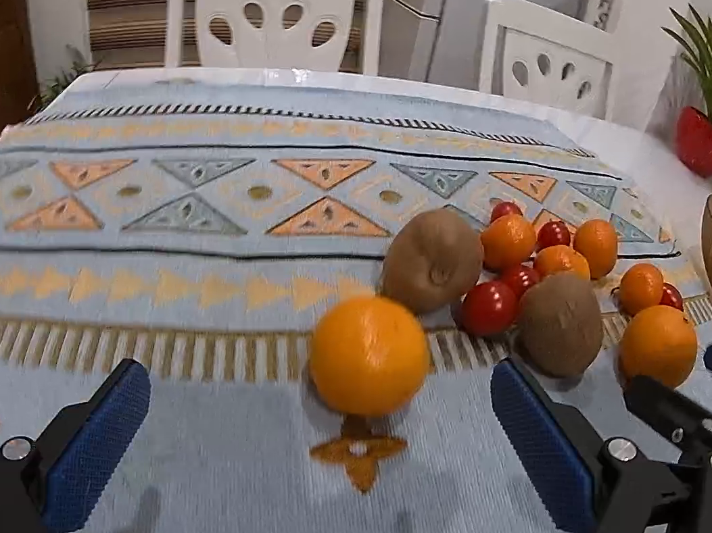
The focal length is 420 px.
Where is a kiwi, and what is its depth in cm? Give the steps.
Location: (435, 259)
Edges: (393, 238), (473, 285)
Size in the image = √((473 − 393)² + (285 − 238)²) = 93 px
Actual size ≈ 5.2 cm
Depth = focal length × actual size ÷ size in the image = 420 × 5.2 ÷ 93 = 23.5 cm
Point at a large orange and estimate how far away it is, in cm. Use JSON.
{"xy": [368, 348], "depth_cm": 16.7}
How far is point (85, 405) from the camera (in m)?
0.08
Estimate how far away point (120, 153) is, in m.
0.33
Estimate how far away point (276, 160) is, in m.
0.34
